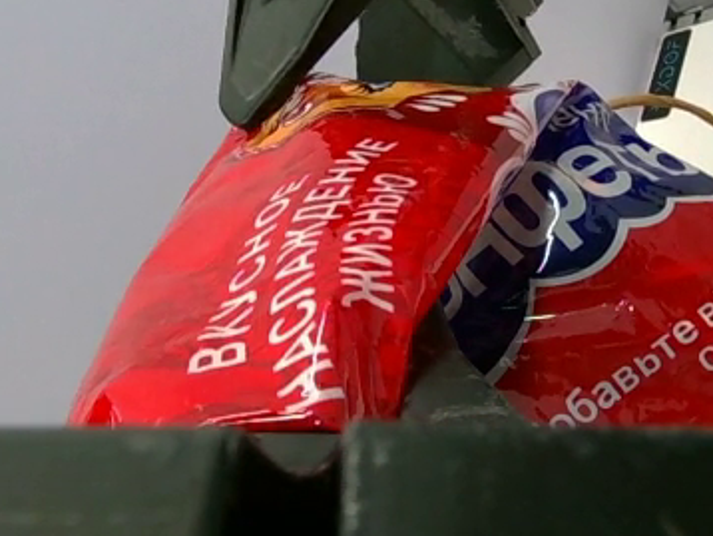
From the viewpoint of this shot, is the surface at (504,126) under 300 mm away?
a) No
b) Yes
b
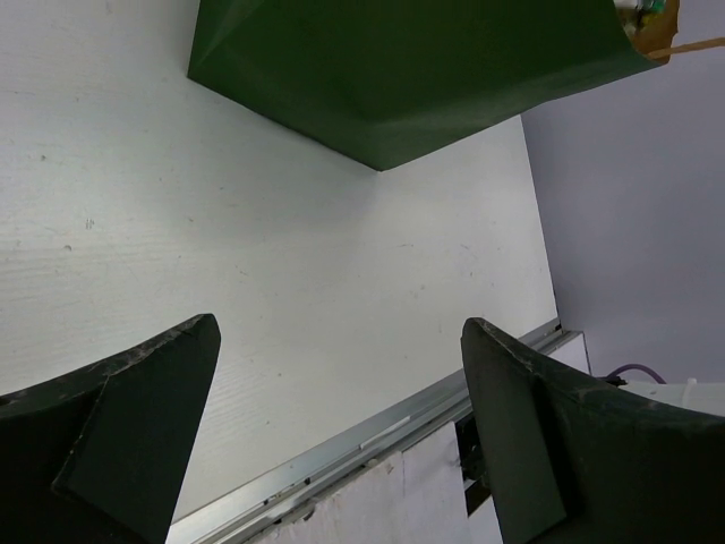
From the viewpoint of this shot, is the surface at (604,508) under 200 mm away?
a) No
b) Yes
b
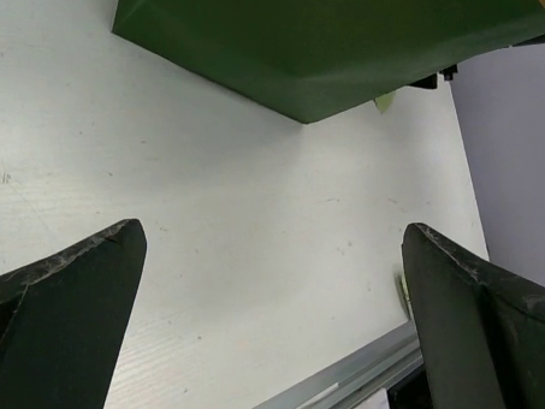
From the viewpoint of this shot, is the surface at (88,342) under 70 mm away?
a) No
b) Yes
a
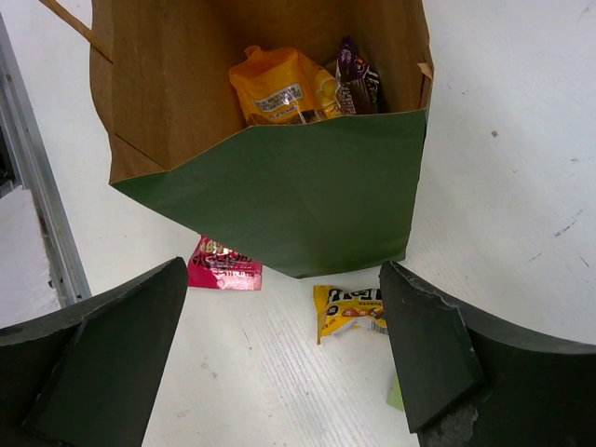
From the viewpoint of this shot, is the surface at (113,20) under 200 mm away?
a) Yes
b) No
a
